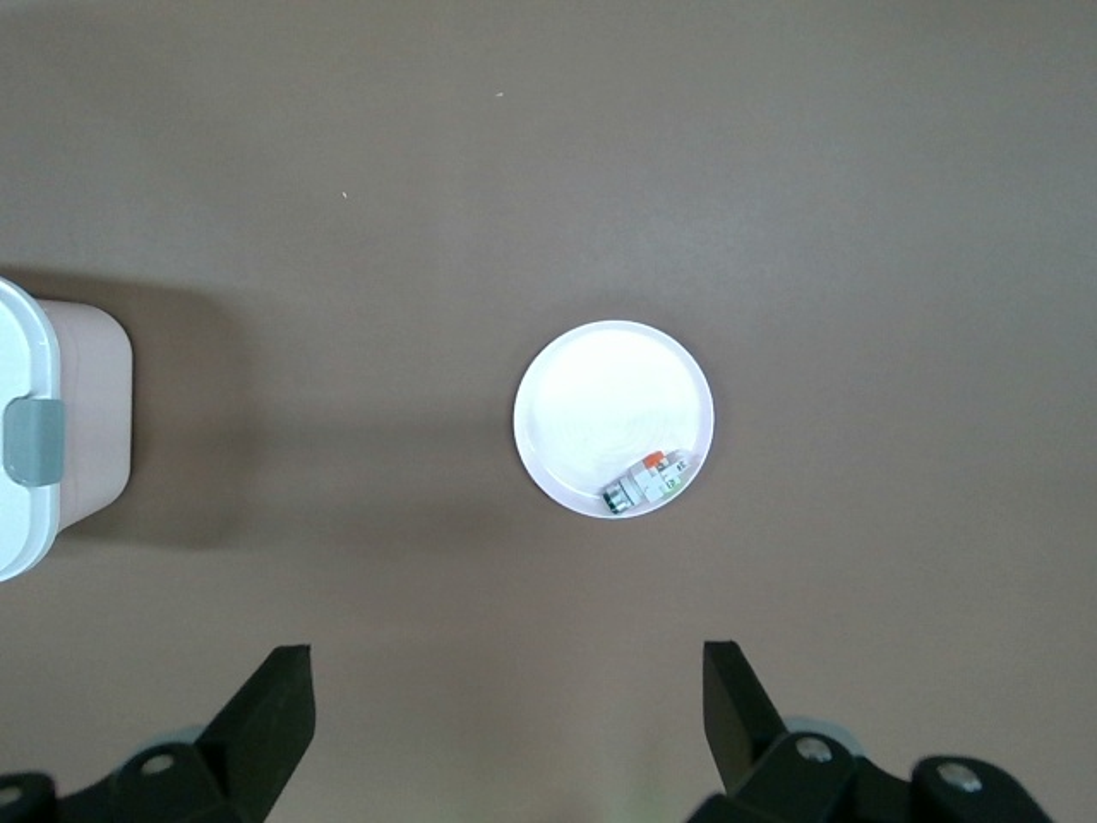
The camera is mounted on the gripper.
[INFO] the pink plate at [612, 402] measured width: 18.6 centimeters.
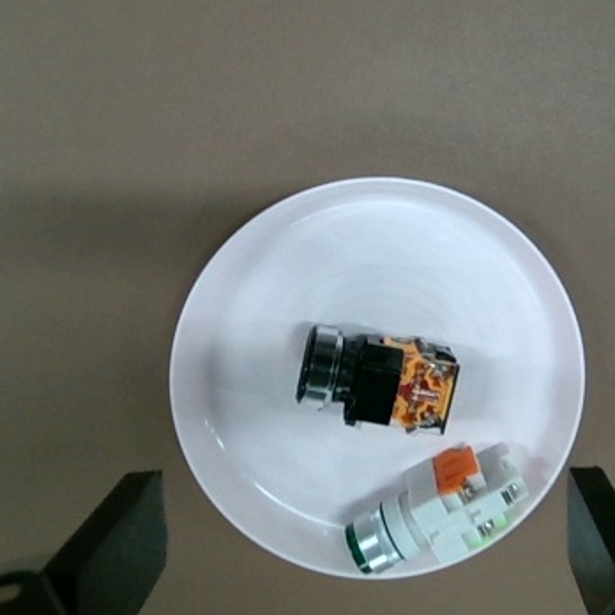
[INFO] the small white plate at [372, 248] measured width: 18.7 centimeters.
